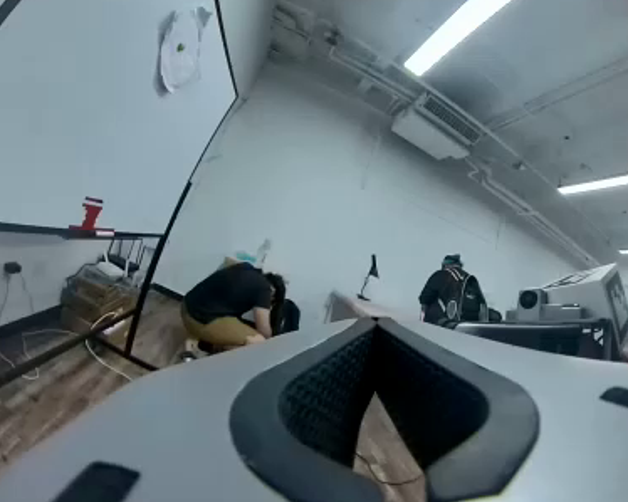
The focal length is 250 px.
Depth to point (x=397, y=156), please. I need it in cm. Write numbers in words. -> three hundred nine centimetres
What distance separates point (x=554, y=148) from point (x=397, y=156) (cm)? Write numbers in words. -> two hundred twenty-eight centimetres
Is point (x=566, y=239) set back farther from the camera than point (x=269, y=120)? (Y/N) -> Y
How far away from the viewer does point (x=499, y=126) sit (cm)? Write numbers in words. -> two hundred twenty-six centimetres
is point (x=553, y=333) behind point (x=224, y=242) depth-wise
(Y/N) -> N
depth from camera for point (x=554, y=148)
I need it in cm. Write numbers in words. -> two hundred twenty-seven centimetres
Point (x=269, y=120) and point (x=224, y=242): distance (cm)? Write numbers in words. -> one hundred forty-eight centimetres
